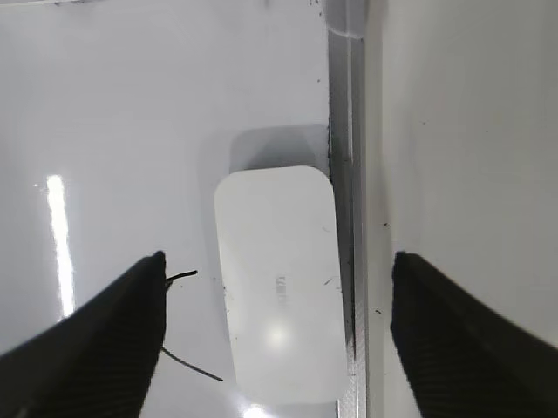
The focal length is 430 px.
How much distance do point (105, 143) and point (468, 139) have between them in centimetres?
20.4

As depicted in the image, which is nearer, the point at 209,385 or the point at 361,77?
the point at 361,77

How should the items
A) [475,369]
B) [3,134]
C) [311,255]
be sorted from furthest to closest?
[3,134] → [311,255] → [475,369]

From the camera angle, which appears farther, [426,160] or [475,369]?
[426,160]

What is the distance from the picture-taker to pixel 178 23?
0.230m

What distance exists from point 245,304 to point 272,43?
0.139 m

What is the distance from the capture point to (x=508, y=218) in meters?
0.243

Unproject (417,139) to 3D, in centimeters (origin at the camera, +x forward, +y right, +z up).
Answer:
(23.8, 7.6, 3.0)

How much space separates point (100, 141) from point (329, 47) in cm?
13.9

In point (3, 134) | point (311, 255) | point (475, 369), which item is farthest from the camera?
point (3, 134)

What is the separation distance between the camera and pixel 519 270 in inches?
9.79

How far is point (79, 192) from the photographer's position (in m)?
0.254

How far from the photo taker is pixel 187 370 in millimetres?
270

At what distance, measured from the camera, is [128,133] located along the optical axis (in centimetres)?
24.4

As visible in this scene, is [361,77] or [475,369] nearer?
[475,369]

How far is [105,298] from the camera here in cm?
8.9

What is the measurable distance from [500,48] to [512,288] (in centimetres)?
13.6

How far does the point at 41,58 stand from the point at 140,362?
211 mm

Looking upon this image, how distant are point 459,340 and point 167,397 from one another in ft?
0.801

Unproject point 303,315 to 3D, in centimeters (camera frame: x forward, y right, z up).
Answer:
(22.2, 1.2, -6.4)

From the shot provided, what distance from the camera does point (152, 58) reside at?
0.771ft

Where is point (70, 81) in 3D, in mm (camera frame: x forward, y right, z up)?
(241, -118, 62)

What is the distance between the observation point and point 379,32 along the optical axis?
0.229 metres
